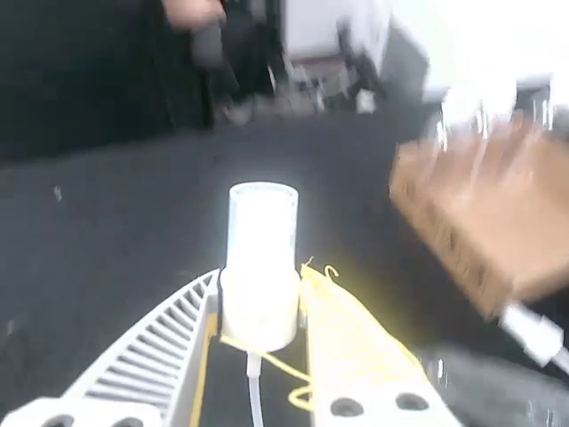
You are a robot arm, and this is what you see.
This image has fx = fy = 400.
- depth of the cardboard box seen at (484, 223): 419 mm
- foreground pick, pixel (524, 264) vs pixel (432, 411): pixel (432, 411)
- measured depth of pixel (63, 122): 727 mm
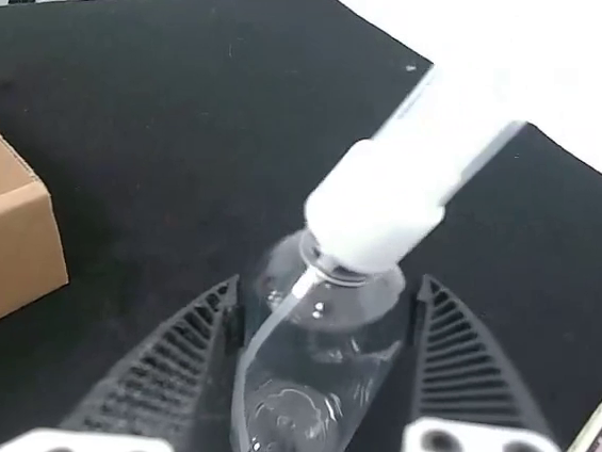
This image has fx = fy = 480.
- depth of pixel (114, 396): 89 mm
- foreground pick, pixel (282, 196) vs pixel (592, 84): pixel (282, 196)
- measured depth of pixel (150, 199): 237 mm
